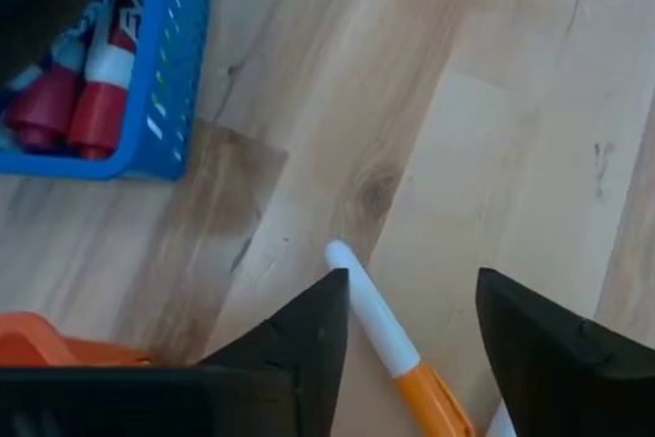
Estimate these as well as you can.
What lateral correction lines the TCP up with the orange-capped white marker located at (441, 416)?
Right by 1.0 cm
